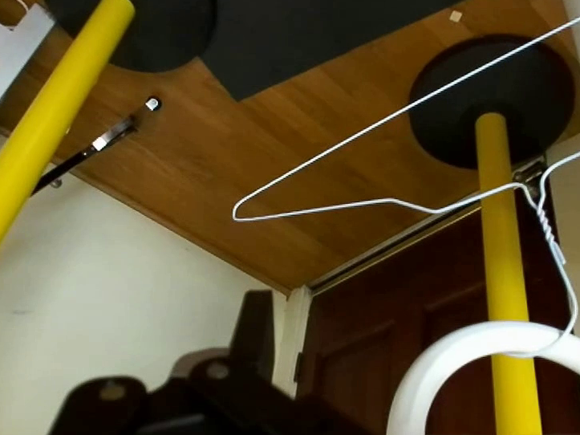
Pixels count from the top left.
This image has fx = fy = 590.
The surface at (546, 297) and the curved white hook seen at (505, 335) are 114 centimetres apart.
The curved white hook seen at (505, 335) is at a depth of 26 centimetres.
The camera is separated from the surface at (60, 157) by 174 centimetres.
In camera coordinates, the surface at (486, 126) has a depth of 132 centimetres.
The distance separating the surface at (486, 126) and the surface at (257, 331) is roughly 130 centimetres.
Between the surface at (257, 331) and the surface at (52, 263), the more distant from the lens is the surface at (52, 263).
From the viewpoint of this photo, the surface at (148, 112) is 155 centimetres away.
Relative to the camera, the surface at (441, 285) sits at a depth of 162 centimetres.
